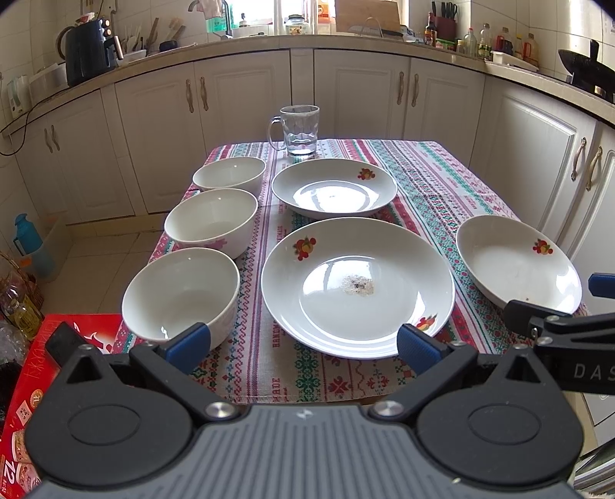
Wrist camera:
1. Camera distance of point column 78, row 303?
0.976 meters
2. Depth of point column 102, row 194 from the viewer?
1.169 meters
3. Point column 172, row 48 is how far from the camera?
1.092 meters
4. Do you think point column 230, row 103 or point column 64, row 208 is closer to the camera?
point column 230, row 103
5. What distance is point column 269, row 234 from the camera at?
0.365 meters
